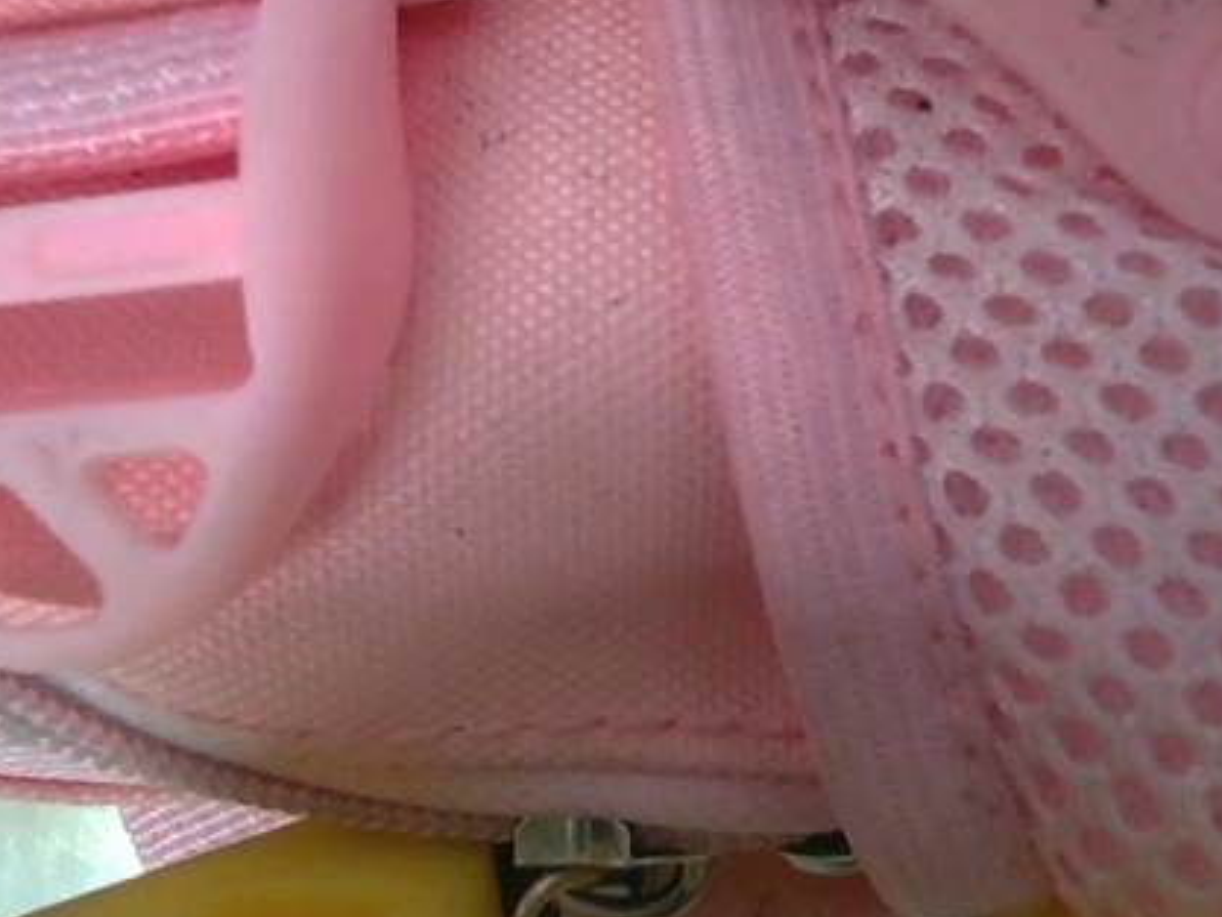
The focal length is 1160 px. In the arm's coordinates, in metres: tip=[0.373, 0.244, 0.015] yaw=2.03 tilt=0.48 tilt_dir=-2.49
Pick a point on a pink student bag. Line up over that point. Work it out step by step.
Pink student bag: pixel (980, 350)
Going straight down, the gripper lands at: (743, 811)
Offset right in the picture ~ 0.015 m
Offset up in the picture ~ 0.035 m
Picture right, in the arm's axes = (cos(yaw), sin(yaw)) = (cos(2.03), sin(2.03)) = (-0.443, 0.896)
Picture up, in the arm's axes = (-sin(yaw), cos(yaw)) = (-0.896, -0.443)
Move = offset right * picture right + offset up * picture up = 0.015 * (-0.443, 0.896) + 0.035 * (-0.896, -0.443) = (-0.038, -0.002) m
New position = tip + move = (0.373, 0.244) + (-0.038, -0.002) = (0.335, 0.242) m
Distance to move = sqrt((-0.038)**2 + (-0.002)**2) = 0.038 m
Lined up before moving (within 0.02 m)? 0.038 >= 0.02, so no
